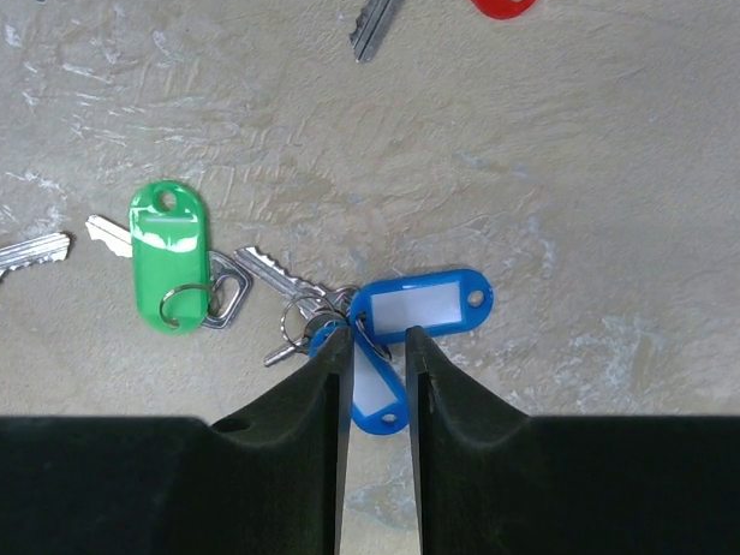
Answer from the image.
Judging by depth only, is the surface at x=87, y=550 nearer to the viewer than the surface at x=177, y=137?
(A) Yes
(B) No
Answer: A
Judging by depth only, is the surface at x=210, y=46 nearer to the viewer than the surface at x=711, y=398?
(A) No
(B) Yes
Answer: B
What is the depth value of the surface at x=388, y=220?
(A) 0.152 m
(B) 0.077 m
Answer: A
0.07 m — is the surface at x=357, y=103 closer than that to the camera?
(A) No
(B) Yes
Answer: A
camera to the surface at x=544, y=237 distance pls
(A) 0.099 m
(B) 0.156 m
Answer: B
Give me the direct distance from the surface at x=388, y=220 to the surface at x=210, y=46.
(A) 0.145 m
(B) 0.072 m
Answer: B
For the log: distance between the surface at x=87, y=550 and the surface at x=357, y=103?
(A) 0.068 m
(B) 0.133 m
Answer: B
